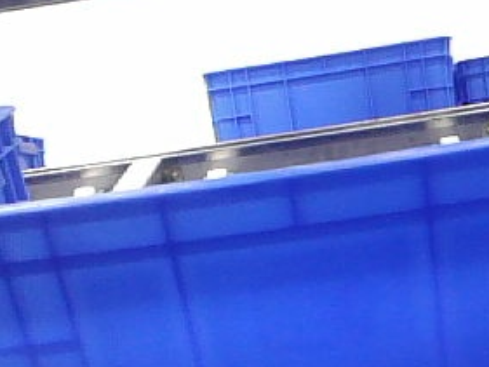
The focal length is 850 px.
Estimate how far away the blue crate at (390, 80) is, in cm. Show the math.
Actual size ≈ 40.2 cm
Edges: (211, 108), (452, 70)
Apparent size = sqrt((452 - 211)^2 + (108 - 70)^2) = 244 px
Distance from the camera = focal length * actual size / apparent size = 850 * 40.2 / 244 = 140.0 cm
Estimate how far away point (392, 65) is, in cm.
140.1
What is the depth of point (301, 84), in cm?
141.3
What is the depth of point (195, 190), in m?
0.443
